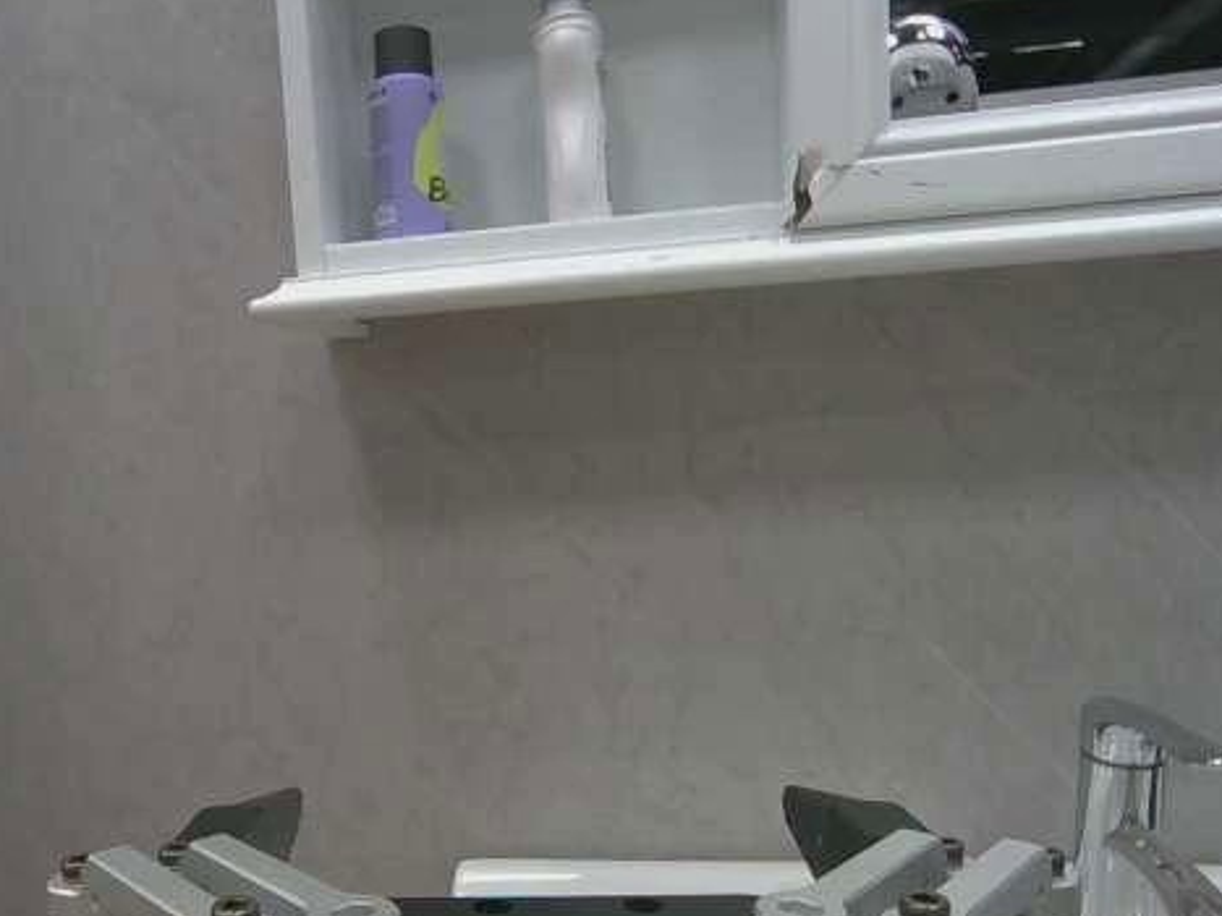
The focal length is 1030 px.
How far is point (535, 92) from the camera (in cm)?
65.4
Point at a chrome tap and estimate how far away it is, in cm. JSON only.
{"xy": [1129, 901], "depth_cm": 55.9}
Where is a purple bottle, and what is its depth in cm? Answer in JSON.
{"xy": [404, 137], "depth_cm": 59.0}
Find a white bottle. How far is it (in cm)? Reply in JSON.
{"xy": [566, 92], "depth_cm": 58.8}
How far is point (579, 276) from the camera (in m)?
0.538
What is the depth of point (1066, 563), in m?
0.622
